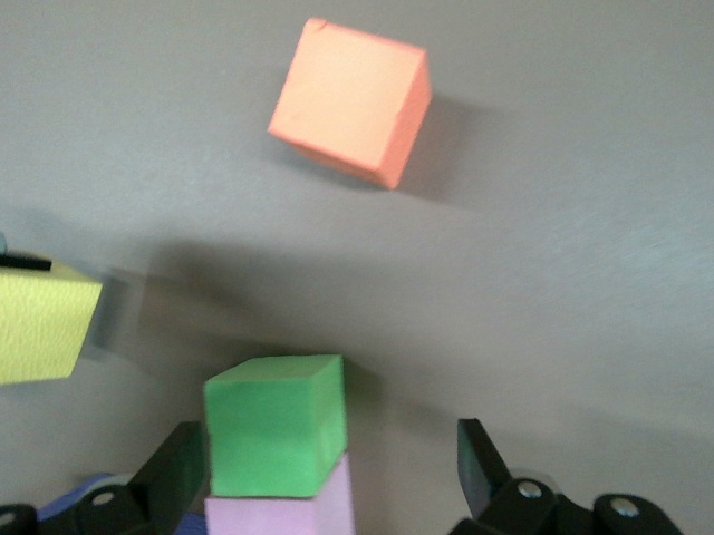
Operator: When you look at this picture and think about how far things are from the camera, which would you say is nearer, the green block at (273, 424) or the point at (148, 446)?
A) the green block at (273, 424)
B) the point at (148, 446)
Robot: A
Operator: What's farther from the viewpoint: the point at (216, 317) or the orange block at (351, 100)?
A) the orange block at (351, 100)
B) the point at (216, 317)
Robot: B
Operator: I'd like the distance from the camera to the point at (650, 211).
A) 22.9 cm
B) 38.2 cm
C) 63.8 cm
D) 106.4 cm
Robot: A
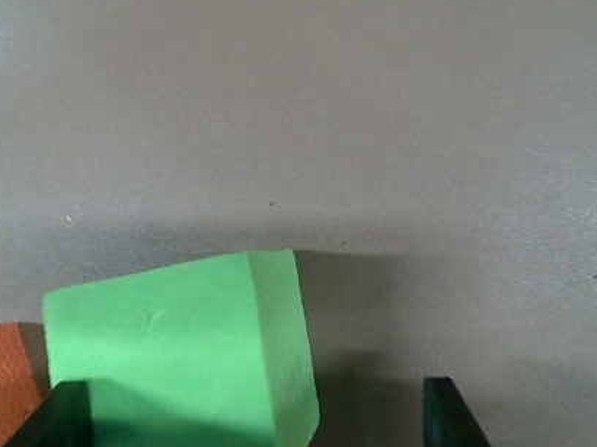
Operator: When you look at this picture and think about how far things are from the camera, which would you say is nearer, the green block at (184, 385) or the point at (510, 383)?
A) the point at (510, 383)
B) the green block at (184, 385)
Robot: B
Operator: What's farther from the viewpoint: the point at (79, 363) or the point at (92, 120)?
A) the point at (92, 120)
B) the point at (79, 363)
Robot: A
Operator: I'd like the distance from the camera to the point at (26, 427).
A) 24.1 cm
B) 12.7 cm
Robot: B
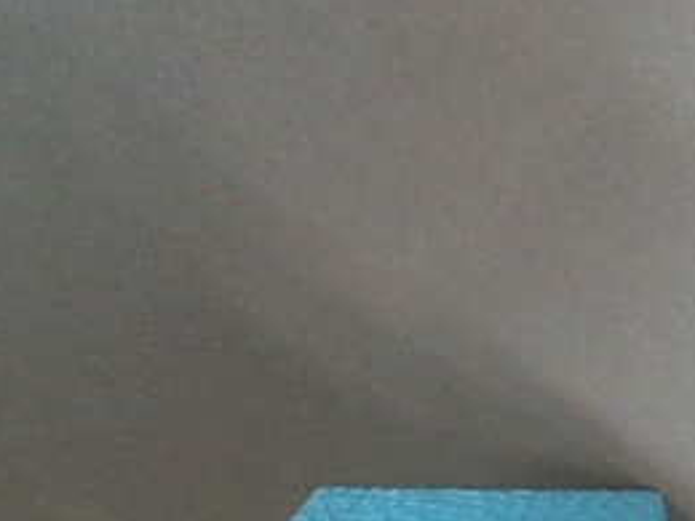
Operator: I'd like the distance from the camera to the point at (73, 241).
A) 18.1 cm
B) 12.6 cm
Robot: A
